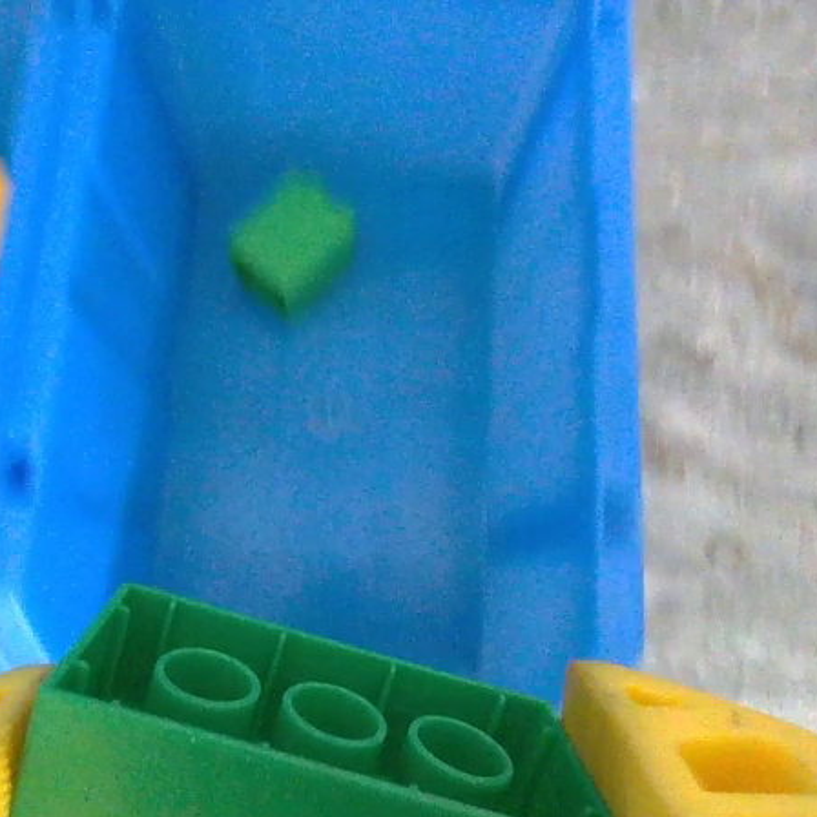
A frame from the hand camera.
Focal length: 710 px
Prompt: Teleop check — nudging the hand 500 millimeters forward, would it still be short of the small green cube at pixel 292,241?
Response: No

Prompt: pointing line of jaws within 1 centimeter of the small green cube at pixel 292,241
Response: No

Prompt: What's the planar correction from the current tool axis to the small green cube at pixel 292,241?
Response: 5 millimeters left, 25 millimeters up

